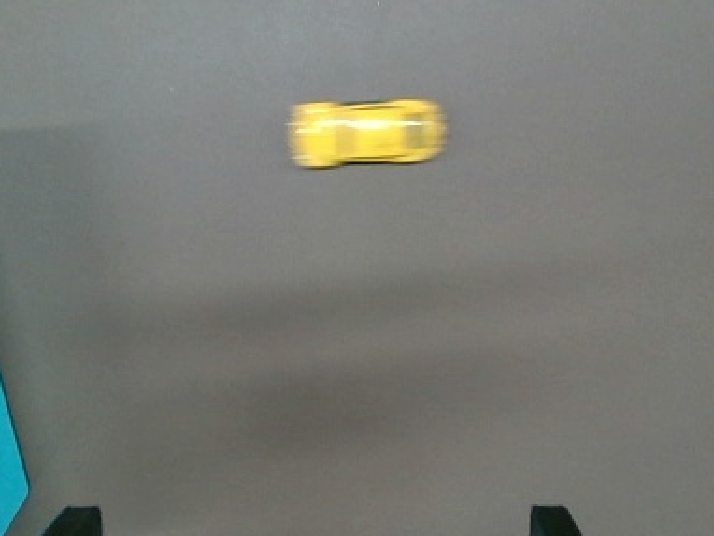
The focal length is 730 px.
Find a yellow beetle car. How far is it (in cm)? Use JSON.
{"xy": [331, 135], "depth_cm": 55.0}
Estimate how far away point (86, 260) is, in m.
0.565
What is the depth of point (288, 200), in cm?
56.2
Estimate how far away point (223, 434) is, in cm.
59.5
